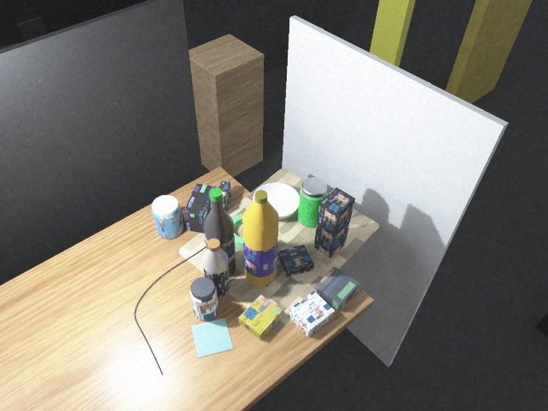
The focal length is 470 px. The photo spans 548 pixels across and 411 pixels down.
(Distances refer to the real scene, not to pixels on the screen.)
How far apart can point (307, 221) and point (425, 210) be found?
13.44 inches

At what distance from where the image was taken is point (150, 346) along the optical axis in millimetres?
1146

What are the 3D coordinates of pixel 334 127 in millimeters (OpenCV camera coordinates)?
(194, -253, 1530)

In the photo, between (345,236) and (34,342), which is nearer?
(34,342)

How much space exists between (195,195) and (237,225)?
156 mm

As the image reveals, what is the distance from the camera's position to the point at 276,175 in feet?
5.188

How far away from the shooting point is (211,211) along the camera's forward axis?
1.135 meters

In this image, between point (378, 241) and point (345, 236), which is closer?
point (345, 236)

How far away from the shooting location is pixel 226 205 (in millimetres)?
1448

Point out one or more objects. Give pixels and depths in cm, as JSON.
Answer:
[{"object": "box", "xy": [333, 222], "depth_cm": 124.6}, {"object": "bottle", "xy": [217, 268], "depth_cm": 114.2}]

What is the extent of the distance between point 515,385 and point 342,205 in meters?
1.325

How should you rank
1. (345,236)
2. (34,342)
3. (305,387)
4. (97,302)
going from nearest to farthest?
(34,342)
(97,302)
(345,236)
(305,387)

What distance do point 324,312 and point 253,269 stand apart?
8.30 inches

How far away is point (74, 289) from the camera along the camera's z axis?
125.2cm

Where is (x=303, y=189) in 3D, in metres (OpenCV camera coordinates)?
(0.083, -0.045, 1.335)

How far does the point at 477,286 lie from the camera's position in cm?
230.4

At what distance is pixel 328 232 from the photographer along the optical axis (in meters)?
1.287

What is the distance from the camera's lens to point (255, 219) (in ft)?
3.623
